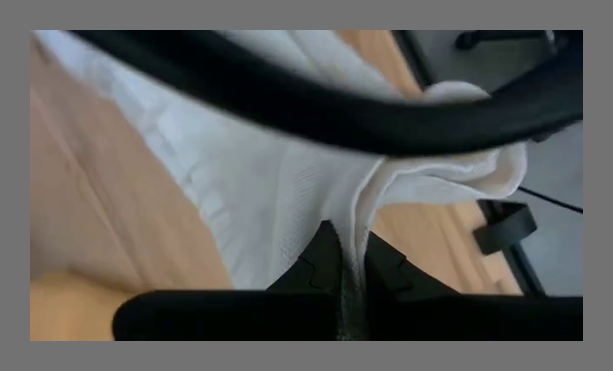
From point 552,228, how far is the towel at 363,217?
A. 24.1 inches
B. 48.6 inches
B. 48.6 inches

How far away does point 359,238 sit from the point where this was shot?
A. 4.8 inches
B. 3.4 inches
B. 3.4 inches

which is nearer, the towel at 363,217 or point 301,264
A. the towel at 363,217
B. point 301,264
B. point 301,264

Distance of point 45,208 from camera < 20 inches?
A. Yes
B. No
A. Yes

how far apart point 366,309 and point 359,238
0.8 inches

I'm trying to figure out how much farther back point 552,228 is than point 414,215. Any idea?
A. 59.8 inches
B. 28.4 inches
B. 28.4 inches

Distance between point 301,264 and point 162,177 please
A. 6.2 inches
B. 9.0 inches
B. 9.0 inches

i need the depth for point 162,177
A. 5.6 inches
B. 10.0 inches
B. 10.0 inches

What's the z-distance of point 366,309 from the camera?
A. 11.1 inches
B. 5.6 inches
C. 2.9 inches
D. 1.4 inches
C. 2.9 inches

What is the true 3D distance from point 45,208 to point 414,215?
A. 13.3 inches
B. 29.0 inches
A. 13.3 inches

